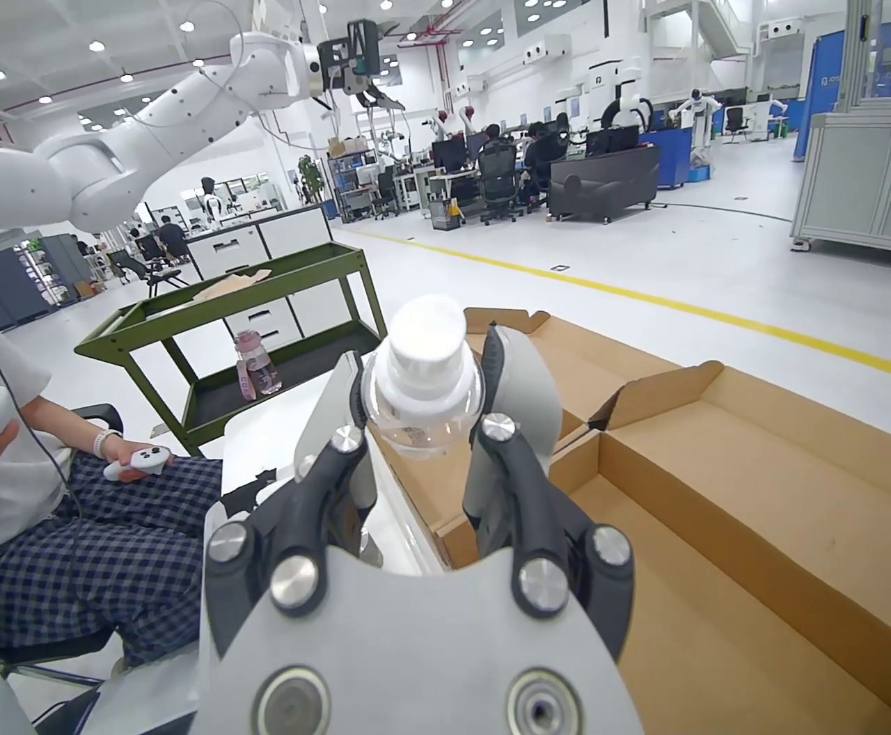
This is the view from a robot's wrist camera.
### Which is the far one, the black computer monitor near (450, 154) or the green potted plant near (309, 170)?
The green potted plant.

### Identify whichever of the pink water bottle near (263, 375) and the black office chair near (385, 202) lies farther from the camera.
The black office chair.

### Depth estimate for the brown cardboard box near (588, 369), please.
21.5 inches.

